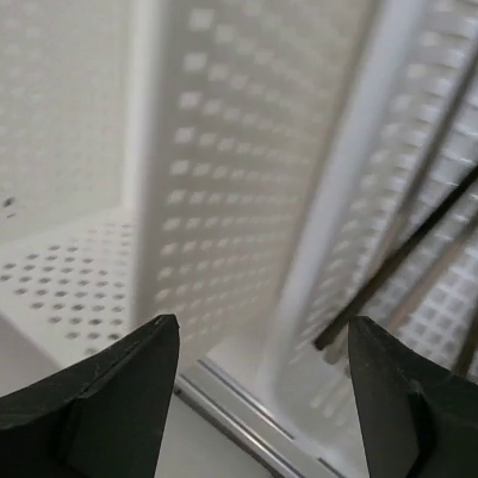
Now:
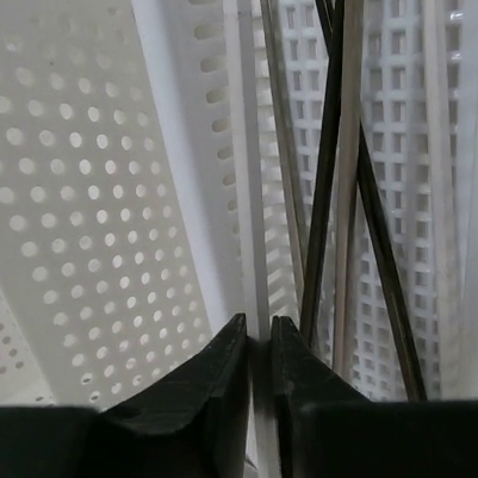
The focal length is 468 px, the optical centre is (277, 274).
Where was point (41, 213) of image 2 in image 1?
[217, 61]
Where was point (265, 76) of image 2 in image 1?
out of view
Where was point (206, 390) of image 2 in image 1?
on the gripper
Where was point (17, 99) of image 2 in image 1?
out of view
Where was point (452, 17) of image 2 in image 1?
out of view
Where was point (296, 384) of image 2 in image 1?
on the gripper
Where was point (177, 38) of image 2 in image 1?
out of view
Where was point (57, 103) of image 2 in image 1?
out of view
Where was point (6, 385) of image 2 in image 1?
out of view
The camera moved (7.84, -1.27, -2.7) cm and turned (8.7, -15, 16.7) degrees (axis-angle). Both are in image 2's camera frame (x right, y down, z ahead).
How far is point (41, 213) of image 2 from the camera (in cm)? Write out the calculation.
In image 1: (217, 61)
Lens distortion: small
Without the rotation = (217, 61) rotated by (-8.7, 15, -16.7) degrees = (293, 150)
Disparity in x = 293 − 41 = 252 px
Pixels from centre = 293 − 277 = 16 px
Depth = (focal length × move right − pixels from centre × move ahead) ÷ disparity = (468 × 7.84 − 16 × (-2.7)) ÷ 252 = (3669.12 − (-43.2)) ÷ 252 = 3712.32 ÷ 252 = 14.7 cm
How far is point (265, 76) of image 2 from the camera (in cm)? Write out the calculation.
In image 1: out of view, so can't triangulate
Depth by eye ≈ 16.0 cm
